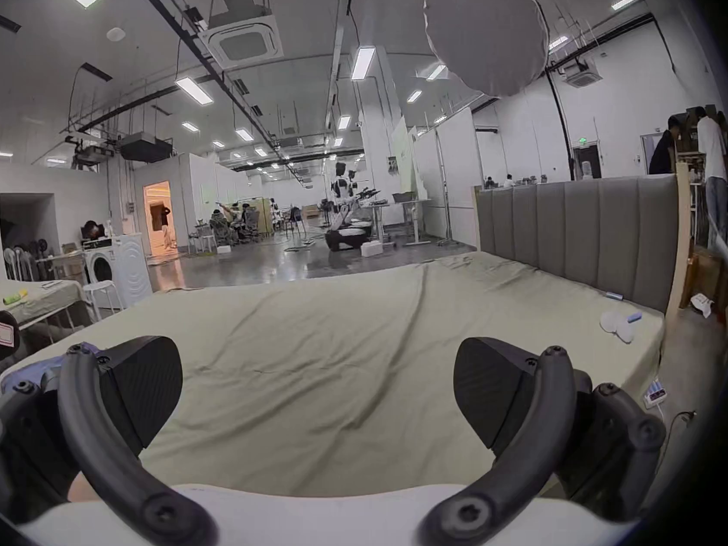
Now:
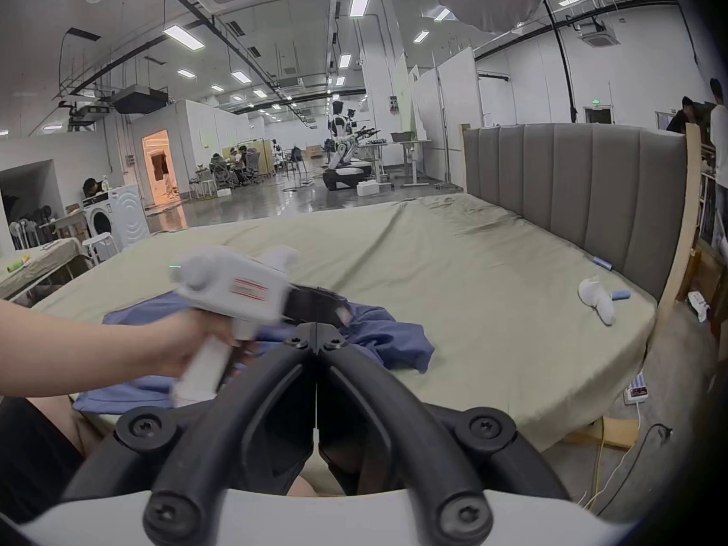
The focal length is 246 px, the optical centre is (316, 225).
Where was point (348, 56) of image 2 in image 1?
[347, 118]
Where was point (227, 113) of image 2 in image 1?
[227, 169]
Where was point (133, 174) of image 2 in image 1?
[132, 222]
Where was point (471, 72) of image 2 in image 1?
[471, 131]
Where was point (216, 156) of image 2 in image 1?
[216, 212]
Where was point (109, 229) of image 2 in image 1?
[110, 277]
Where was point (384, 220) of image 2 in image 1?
[415, 283]
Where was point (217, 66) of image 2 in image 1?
[221, 122]
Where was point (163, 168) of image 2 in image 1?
[162, 219]
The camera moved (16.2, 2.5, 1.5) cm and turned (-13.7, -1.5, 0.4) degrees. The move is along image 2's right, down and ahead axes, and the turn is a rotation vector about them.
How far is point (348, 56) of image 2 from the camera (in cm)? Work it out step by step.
In image 1: (347, 118)
Lens distortion: too large to triangulate
Estimated depth: about 629.1 cm
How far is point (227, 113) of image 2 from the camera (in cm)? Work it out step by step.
In image 1: (227, 169)
Lens distortion: too large to triangulate
Estimated depth: about 777.9 cm
